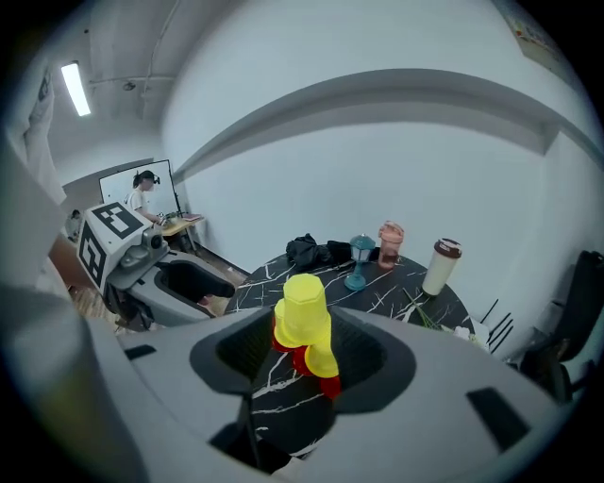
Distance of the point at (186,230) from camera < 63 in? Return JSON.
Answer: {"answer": false}
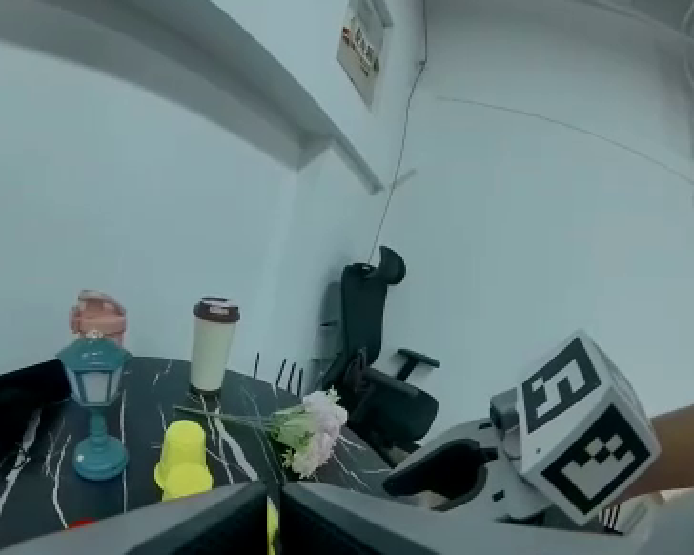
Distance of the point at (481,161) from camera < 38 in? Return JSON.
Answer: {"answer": false}
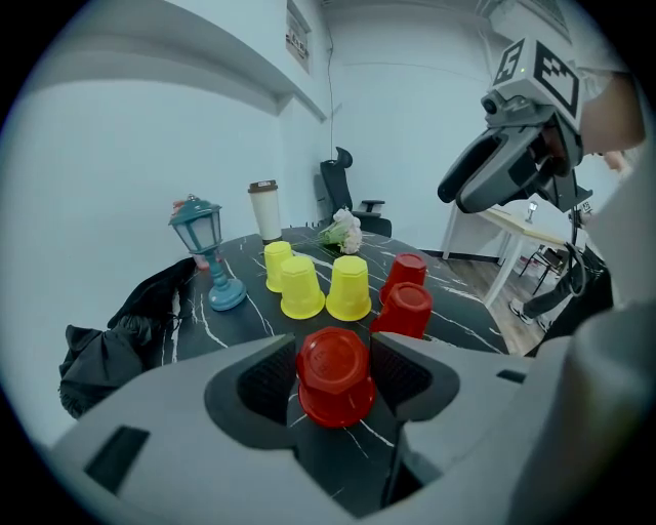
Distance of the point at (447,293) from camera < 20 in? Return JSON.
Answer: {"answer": true}
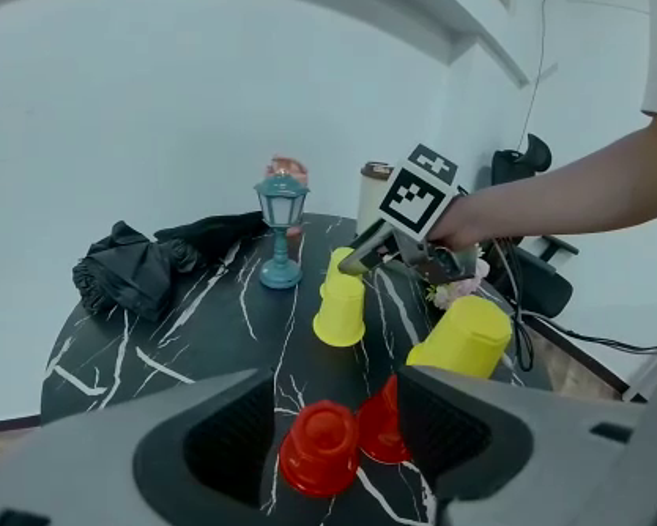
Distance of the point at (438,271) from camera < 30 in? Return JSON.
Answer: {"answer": true}
